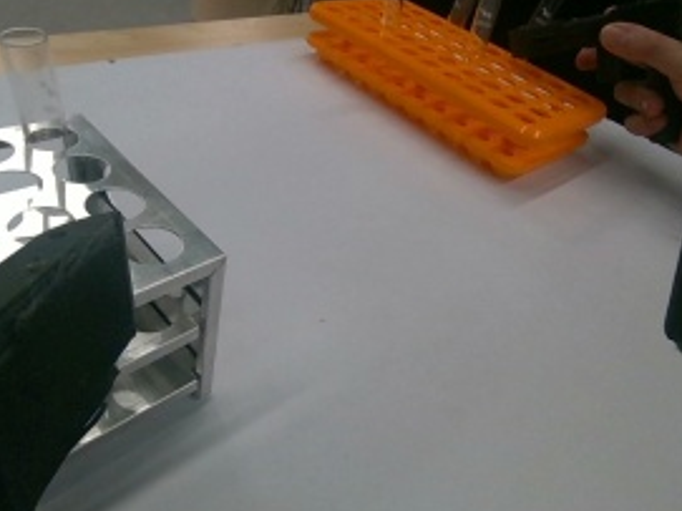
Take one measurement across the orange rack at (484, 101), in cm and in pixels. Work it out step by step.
Actual size ~ 24.6 cm
Edges: (311, 13), (572, 149)
Size in pixels = sqrt((572 - 311)**2 + (149 - 13)**2) = 294 px
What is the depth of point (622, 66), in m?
0.417
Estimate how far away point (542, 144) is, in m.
0.374
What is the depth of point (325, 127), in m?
0.410
